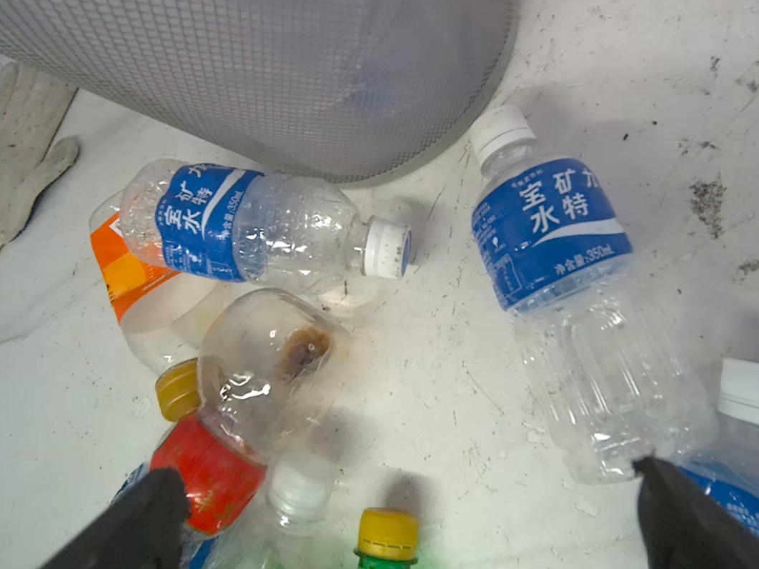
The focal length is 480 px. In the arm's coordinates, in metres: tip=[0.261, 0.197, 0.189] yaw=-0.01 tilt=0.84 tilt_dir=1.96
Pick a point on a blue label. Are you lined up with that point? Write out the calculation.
Blue label: pixel (543, 221)
Spot straight below the gripper: (534, 412)
Gap right in the image ≈ 0.019 m
Gap up in the image ≈ 0.077 m
Image right, in the arm's axes = (cos(yaw), sin(yaw)) = (cos(-0.01), sin(-0.01)) = (1.000, -0.010)
Image up, in the arm's axes = (-sin(yaw), cos(yaw)) = (0.010, 1.000)
Move = gap right × image right + gap up × image up = 0.019 × (1.000, -0.010) + 0.077 × (0.010, 1.000) = (0.020, 0.077) m
New position = tip + move = (0.261, 0.197) + (0.020, 0.077) = (0.281, 0.274) m
Distance to move = √(0.020² + 0.077²) = 0.080 m
Lined up (within 0.02 m)? 0.080 ≥ 0.02, so no
